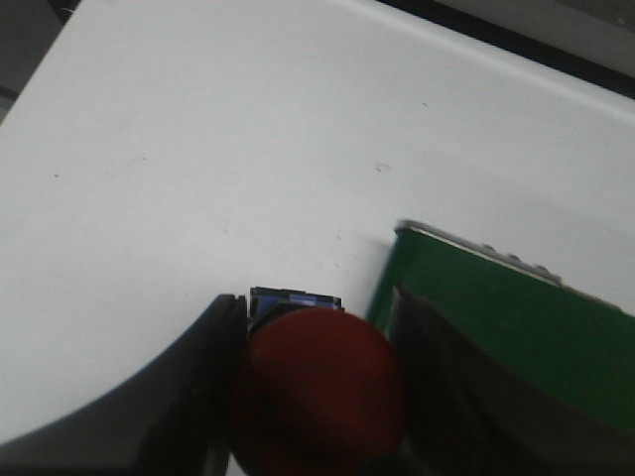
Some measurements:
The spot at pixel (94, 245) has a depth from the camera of 29 cm.
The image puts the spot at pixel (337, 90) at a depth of 33 cm.
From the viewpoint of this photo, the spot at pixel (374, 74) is 33 cm away.
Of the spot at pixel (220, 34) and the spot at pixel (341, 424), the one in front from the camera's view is the spot at pixel (341, 424).
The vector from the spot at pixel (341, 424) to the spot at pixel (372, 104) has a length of 26 cm.
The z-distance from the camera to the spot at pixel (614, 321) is 23 cm.
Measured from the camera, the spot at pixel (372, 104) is 33 cm away.
